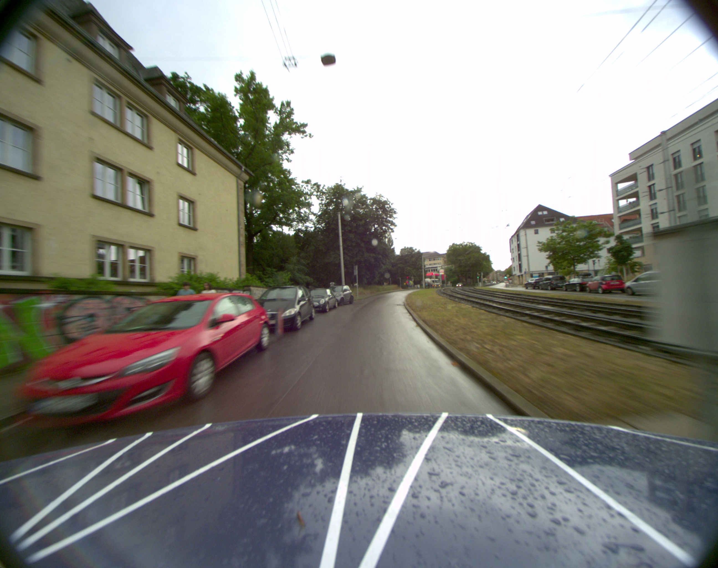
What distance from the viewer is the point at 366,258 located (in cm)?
4092

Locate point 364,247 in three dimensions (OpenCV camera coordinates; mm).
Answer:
(658, -5887, 38275)

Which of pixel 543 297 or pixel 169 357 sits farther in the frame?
pixel 543 297

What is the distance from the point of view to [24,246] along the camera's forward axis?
952cm

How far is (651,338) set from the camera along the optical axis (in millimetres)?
2131

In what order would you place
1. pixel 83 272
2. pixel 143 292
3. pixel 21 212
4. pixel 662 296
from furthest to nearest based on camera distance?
pixel 143 292, pixel 83 272, pixel 21 212, pixel 662 296

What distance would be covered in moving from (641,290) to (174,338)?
542cm

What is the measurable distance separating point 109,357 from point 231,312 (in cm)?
209

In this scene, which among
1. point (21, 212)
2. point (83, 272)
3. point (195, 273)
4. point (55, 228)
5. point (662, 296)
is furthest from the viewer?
point (195, 273)

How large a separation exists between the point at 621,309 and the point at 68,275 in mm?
23794

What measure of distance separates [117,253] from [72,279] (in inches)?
220

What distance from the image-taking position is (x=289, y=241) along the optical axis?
2036 inches

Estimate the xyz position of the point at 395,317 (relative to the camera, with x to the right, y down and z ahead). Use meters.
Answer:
(1.71, 1.48, 12.23)

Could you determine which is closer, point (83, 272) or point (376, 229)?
point (83, 272)

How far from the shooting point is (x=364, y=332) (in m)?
8.87

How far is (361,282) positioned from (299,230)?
17.5 metres

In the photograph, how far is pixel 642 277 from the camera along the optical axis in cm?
208

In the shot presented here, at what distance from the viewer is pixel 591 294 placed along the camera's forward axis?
2282 centimetres

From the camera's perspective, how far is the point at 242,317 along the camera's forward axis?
5.61 m

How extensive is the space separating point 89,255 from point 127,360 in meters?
12.3

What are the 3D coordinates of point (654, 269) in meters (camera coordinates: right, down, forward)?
(2.48, -0.15, 2.12)

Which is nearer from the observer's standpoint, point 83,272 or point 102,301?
point 102,301

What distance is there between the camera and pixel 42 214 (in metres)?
9.69
